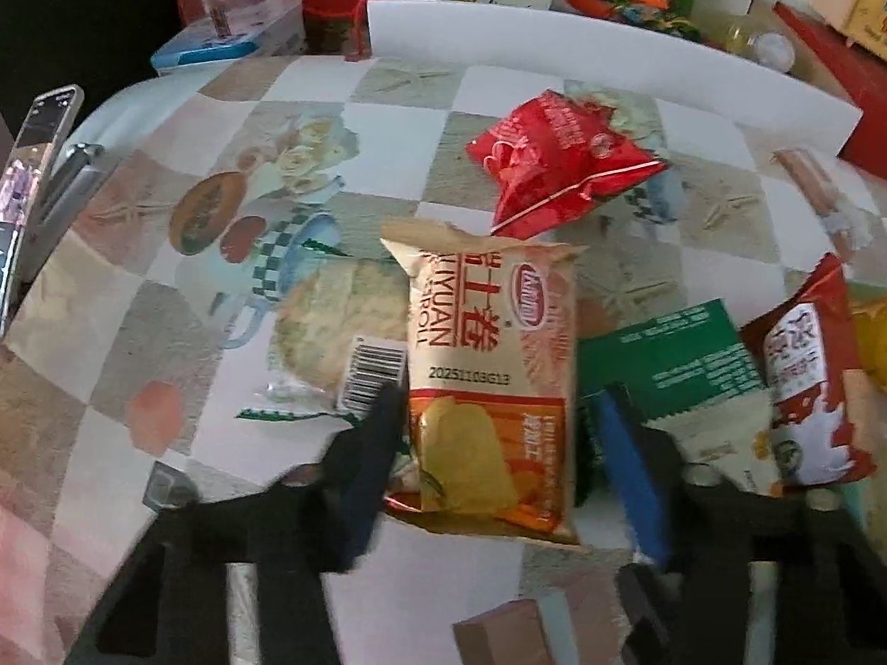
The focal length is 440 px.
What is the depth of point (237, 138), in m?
0.212
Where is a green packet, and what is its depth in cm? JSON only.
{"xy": [686, 370], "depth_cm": 13.4}
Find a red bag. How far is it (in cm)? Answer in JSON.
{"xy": [556, 158], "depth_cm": 15.4}
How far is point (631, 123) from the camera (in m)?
0.239
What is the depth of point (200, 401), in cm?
13.6
